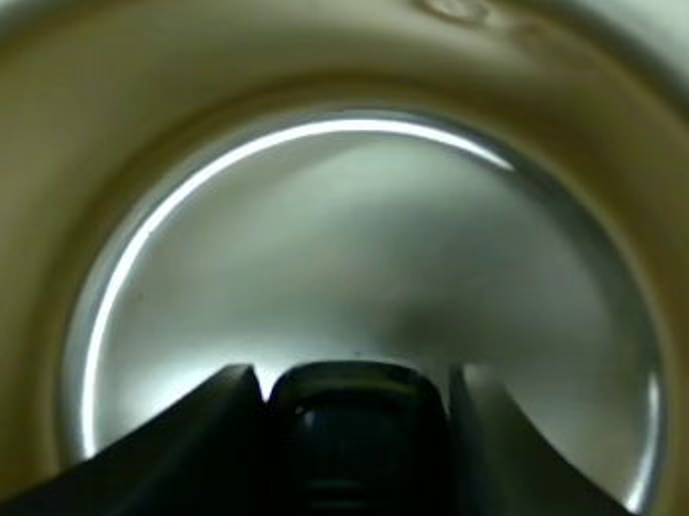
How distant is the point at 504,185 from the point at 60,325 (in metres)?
0.09

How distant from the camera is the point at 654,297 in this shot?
14.4cm

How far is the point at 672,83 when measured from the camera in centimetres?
8.8

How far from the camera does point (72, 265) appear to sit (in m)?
0.16

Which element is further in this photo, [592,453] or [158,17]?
[592,453]

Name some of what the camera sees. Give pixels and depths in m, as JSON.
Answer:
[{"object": "small dark car", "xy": [354, 443], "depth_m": 0.107}]

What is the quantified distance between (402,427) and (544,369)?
0.06 metres

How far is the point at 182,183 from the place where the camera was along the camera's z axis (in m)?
0.16

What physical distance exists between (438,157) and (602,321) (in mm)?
46

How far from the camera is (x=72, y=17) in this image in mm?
106

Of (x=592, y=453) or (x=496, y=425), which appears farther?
(x=592, y=453)

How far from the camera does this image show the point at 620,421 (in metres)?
0.15

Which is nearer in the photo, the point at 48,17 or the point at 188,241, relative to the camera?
the point at 48,17

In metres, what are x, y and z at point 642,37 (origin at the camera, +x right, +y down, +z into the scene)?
(0.035, -0.026, 0.086)

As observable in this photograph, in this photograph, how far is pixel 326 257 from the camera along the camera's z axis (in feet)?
0.53

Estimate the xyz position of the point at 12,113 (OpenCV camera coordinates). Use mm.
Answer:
(-49, -22, 121)

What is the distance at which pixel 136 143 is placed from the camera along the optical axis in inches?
5.94

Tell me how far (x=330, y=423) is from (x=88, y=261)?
0.256 feet
